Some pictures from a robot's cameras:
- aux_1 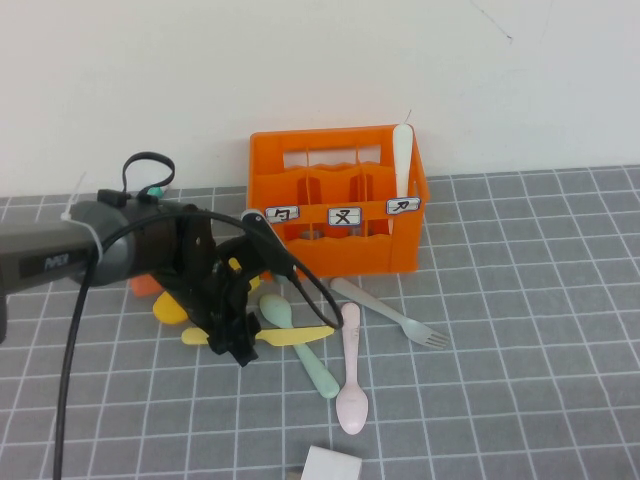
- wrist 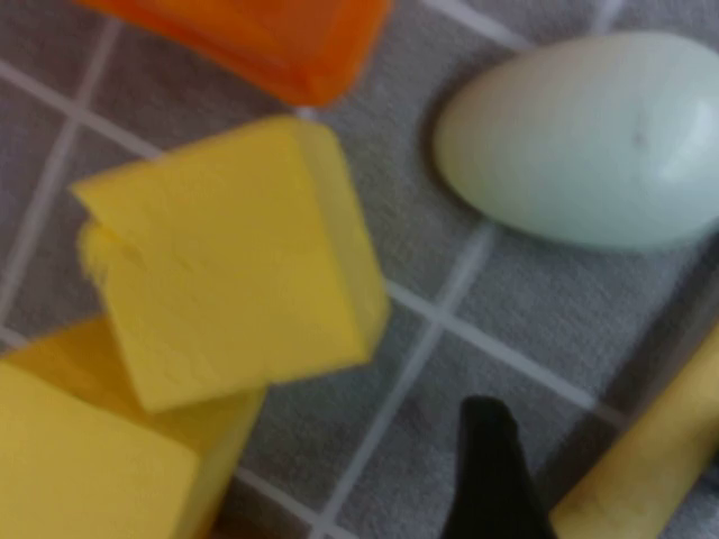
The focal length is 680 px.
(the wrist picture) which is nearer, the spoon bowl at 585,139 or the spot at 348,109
spoon bowl at 585,139

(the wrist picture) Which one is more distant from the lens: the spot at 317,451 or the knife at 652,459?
spot at 317,451

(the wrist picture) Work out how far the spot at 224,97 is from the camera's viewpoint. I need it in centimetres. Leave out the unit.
14.0

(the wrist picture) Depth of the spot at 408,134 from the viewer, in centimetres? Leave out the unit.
13.5

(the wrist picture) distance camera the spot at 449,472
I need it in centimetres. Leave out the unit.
14.5

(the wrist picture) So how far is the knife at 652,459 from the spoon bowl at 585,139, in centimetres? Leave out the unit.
6.0

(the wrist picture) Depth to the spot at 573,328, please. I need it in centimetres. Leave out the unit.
13.5

